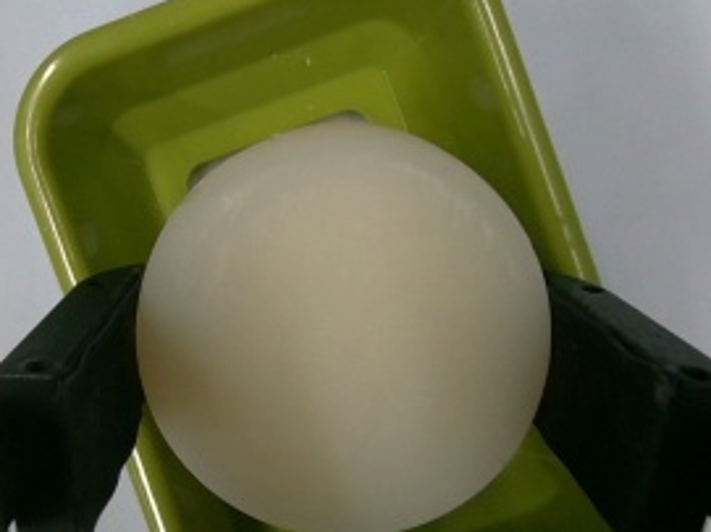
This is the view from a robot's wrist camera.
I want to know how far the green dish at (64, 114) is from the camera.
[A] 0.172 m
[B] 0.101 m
B
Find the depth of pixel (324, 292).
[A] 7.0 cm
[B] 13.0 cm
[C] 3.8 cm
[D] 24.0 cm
A
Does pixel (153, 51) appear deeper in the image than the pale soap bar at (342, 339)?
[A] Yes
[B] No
A
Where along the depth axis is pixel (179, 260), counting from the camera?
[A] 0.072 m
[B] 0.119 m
A
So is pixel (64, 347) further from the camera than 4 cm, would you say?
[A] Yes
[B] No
A
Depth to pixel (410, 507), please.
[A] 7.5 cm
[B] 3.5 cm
A
